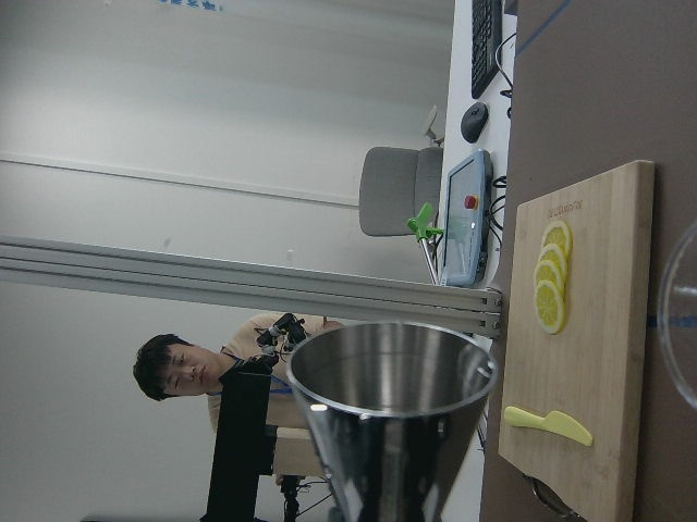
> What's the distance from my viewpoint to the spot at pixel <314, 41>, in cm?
About 280.9 cm.
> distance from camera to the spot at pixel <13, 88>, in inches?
About 102.8 in.
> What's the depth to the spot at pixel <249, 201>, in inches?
About 105.4 in.
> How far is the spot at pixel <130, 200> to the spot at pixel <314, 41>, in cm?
About 131.8 cm.
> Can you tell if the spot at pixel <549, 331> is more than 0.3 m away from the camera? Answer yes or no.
Yes.
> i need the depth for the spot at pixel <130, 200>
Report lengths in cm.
About 261.1 cm.
